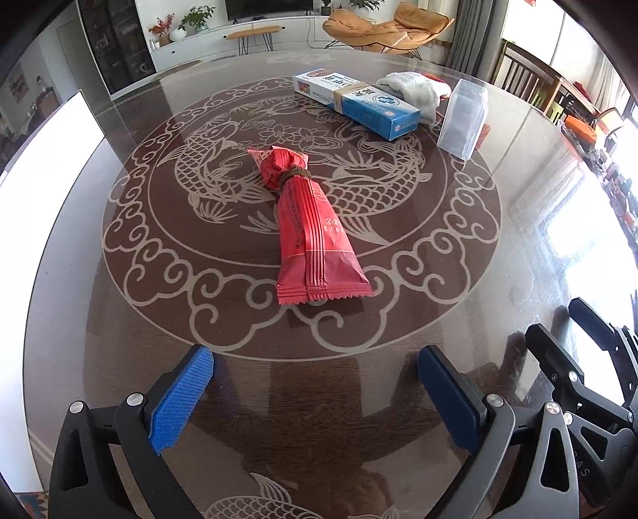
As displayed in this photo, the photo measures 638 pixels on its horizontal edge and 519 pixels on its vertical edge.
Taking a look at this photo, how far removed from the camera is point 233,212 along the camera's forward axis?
0.150m

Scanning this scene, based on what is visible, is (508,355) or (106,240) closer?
(508,355)

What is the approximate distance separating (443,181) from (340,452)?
0.634 ft

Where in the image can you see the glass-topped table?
[518, 248]

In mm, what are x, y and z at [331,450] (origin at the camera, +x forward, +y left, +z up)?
(95, -9, -82)

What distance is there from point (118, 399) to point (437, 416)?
182 millimetres

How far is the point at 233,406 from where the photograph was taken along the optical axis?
10.4 cm

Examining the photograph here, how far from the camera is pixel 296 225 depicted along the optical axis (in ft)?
0.364

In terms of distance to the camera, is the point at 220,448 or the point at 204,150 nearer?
the point at 220,448

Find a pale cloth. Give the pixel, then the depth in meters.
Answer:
[414, 92], 0.165 meters

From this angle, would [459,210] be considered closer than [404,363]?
No

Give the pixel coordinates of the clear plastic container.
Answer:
(464, 120)

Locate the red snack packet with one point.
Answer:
[315, 236]

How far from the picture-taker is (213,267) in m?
0.134

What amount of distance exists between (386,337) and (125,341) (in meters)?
0.153

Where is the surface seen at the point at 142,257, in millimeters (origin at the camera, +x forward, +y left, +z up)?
(138, 116, 14)

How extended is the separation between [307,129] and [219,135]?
0.082 metres

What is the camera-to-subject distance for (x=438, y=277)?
13.0 centimetres

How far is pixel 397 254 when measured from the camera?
0.445ft

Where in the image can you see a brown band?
[293, 178]

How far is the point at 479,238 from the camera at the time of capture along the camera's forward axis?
141mm

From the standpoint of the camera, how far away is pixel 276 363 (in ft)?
0.371
